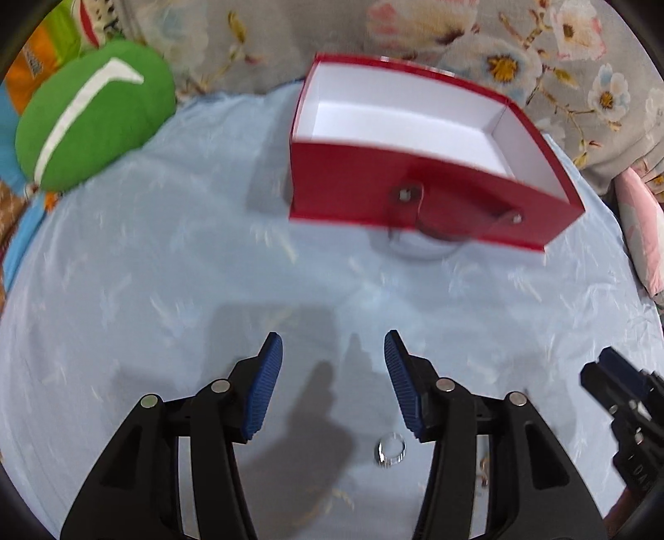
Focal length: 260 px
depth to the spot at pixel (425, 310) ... 19.7 centimeters
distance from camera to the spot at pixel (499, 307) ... 20.4 centimeters
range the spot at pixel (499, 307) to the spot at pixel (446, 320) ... 6.6 centimeters
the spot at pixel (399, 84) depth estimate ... 30.4 centimeters
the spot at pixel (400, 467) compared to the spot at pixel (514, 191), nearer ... the spot at pixel (400, 467)
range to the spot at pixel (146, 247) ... 20.8 centimeters
